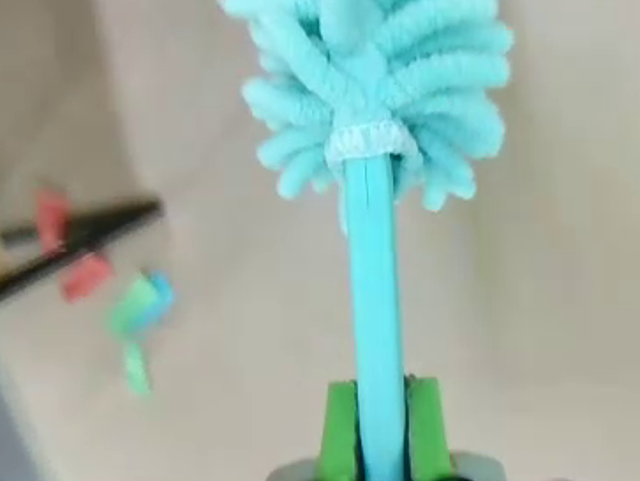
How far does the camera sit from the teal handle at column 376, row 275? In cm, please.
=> 12.4cm
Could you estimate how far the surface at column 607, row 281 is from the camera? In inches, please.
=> 13.6in
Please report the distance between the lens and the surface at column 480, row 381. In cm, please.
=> 38.2cm
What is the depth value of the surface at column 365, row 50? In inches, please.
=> 4.7in
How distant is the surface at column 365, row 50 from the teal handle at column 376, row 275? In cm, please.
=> 4.4cm
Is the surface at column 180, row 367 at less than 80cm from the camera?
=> yes
